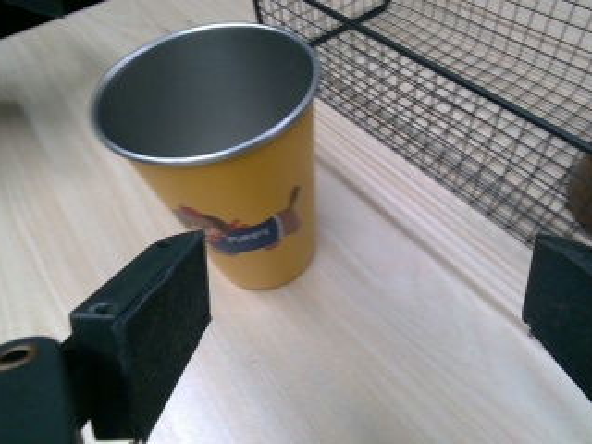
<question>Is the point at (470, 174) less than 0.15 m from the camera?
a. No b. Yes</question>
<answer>a</answer>
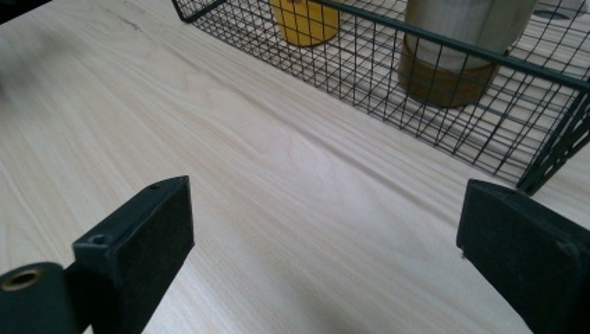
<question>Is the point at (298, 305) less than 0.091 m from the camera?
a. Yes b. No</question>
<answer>b</answer>
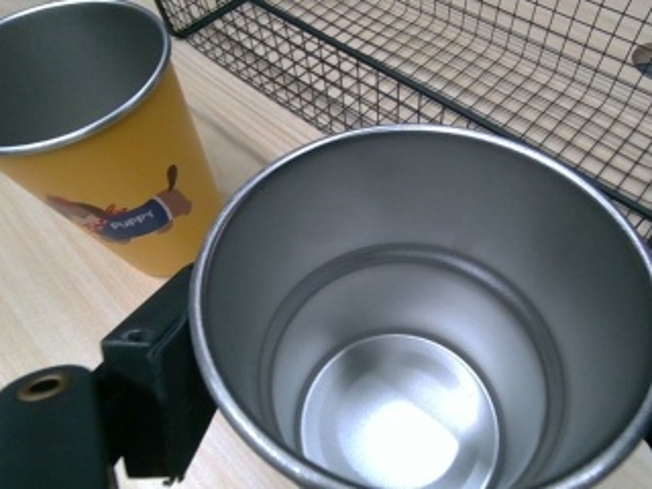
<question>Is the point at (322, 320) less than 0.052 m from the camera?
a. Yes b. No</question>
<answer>b</answer>
